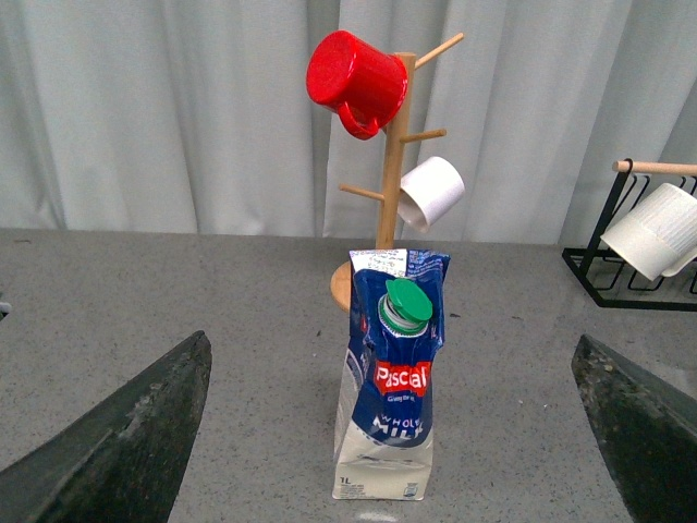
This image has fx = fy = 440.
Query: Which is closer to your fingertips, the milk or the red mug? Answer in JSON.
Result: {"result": "milk"}
